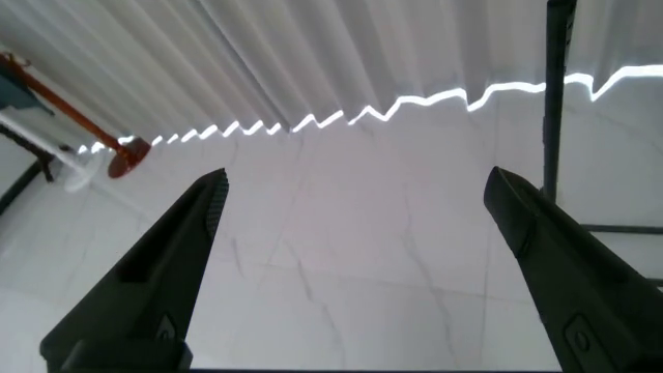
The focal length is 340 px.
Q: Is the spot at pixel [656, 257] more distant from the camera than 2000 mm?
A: no
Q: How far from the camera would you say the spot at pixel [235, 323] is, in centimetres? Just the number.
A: 123
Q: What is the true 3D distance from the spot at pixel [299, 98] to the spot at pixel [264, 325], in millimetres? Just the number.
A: 1038
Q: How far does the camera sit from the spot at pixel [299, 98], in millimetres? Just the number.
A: 1639
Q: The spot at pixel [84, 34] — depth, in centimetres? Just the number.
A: 164
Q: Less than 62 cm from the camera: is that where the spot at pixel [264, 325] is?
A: no
